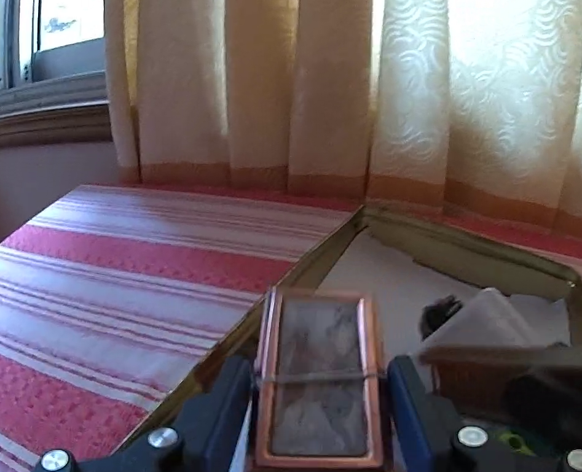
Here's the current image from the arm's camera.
Euclidean distance the red-and-white striped cover at (x=95, y=305) to point (x=263, y=415) (centimetres): 21
the red-and-white striped cover at (x=95, y=305) or point (x=349, y=65) in front: red-and-white striped cover at (x=95, y=305)
depth reading for point (x=92, y=245) (centimetres): 33
